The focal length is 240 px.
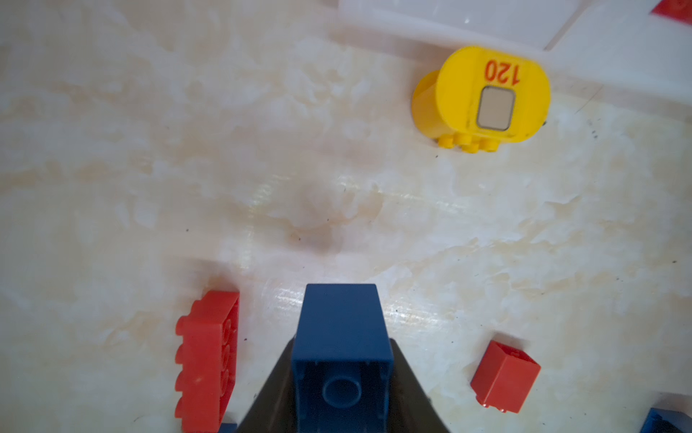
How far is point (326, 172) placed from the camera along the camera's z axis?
15.0cm

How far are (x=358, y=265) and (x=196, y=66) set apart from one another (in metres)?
0.14

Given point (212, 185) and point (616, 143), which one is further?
point (616, 143)

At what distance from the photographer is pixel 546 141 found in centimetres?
16.3

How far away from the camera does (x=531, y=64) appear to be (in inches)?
4.80

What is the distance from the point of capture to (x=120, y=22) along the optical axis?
12.6 centimetres

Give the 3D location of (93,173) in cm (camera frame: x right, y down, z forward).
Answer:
(-13.9, -2.0, 13.6)

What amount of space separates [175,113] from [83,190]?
66 mm

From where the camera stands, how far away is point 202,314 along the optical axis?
13.2 cm

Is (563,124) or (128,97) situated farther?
(563,124)

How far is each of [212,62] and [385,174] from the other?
0.378ft

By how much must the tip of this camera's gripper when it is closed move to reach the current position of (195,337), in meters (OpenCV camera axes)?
(-0.075, 0.010, 0.032)

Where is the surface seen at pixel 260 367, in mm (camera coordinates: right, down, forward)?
(-55, 100, 167)

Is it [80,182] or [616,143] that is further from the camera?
[616,143]

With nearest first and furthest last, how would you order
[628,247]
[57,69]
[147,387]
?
[57,69]
[147,387]
[628,247]

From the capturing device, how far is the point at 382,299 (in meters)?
0.17

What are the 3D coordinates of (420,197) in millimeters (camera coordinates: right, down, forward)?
(52, -9, 160)

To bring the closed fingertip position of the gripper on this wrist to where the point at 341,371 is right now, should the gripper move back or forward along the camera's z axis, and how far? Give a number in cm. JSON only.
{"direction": "back", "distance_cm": 1.7}

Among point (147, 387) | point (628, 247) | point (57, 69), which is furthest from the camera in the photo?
point (628, 247)

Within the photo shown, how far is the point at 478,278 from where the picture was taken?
0.573ft

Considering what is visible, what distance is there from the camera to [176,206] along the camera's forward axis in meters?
0.14

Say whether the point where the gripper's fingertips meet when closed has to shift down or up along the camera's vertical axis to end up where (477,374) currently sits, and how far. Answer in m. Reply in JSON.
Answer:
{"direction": "down", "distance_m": 0.066}

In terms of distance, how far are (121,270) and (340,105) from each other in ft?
0.53

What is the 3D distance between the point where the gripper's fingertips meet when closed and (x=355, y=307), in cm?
1.7

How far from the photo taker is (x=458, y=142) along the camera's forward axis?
13.1 cm

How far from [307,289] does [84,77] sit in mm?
158

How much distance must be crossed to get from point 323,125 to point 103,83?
0.12 metres
